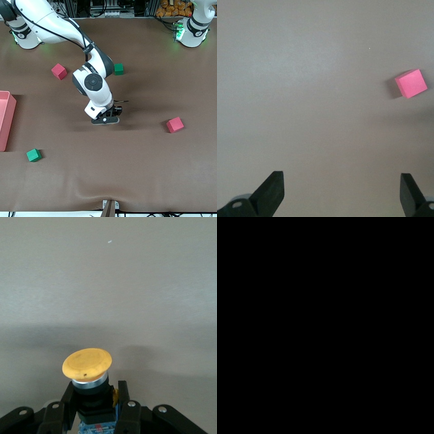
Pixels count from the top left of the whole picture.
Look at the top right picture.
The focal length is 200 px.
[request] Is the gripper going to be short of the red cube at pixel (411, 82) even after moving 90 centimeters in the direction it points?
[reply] No
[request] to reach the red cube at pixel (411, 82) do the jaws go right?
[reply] Yes
